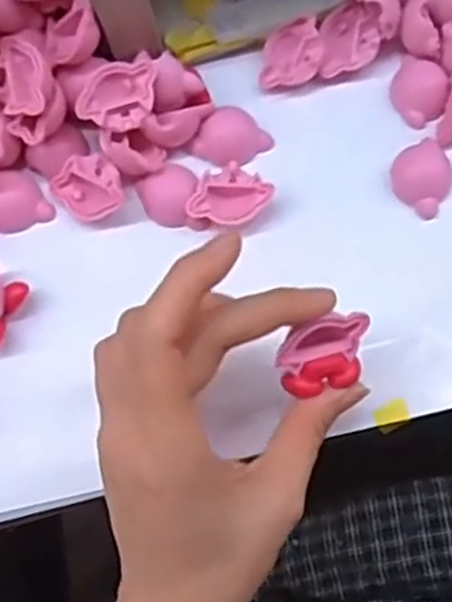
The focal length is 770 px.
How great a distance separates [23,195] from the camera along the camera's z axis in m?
0.364

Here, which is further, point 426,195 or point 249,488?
point 426,195

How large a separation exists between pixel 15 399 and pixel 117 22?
170 mm

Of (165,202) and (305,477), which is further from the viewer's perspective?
(165,202)

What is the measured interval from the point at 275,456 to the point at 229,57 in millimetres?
202

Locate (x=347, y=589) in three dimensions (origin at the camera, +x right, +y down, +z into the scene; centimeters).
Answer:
(6.6, 15.6, 40.1)

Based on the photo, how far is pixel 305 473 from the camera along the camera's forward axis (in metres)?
0.284

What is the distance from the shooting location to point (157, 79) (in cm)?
35.6

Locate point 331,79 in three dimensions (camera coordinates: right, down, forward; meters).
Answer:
(0.052, -0.106, 0.374)

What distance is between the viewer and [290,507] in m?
0.280

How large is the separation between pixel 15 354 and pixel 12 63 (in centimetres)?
12.4

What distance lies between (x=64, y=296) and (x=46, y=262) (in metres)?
0.017

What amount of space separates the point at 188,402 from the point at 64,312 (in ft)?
0.407

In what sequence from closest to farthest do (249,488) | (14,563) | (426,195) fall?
1. (249,488)
2. (426,195)
3. (14,563)

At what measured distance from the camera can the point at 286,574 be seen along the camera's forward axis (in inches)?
15.92

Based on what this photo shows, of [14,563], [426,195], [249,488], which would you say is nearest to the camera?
[249,488]

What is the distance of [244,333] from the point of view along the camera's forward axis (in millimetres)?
267

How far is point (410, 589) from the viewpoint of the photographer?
0.391 m

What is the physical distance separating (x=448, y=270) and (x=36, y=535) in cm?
28.9

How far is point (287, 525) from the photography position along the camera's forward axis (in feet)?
0.925

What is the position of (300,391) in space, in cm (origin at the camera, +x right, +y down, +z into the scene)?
(2.9, 3.5, 29.2)

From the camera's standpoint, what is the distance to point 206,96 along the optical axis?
37.3cm
